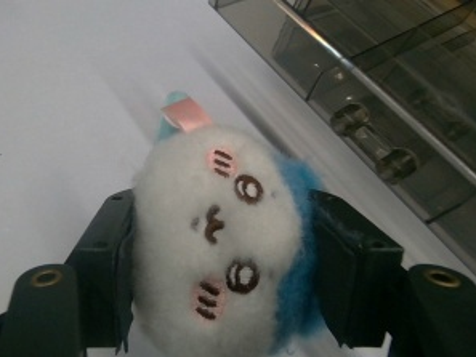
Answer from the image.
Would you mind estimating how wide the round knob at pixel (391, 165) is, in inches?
0.6 inches
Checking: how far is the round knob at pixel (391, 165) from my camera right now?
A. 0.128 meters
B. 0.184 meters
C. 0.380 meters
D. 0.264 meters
A
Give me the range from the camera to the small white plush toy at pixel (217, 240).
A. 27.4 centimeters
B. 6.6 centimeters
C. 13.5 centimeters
B
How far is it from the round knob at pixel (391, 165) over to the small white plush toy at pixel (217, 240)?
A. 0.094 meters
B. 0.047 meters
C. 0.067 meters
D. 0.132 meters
A
